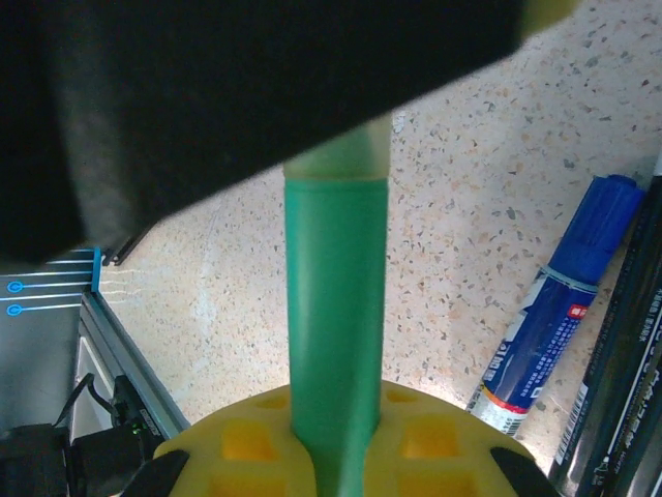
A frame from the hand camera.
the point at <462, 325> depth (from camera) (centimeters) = 18
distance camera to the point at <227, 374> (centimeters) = 32
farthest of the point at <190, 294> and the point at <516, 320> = point at <190, 294>
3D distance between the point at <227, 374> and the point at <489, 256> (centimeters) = 23
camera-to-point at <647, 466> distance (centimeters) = 12
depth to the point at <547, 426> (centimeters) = 15
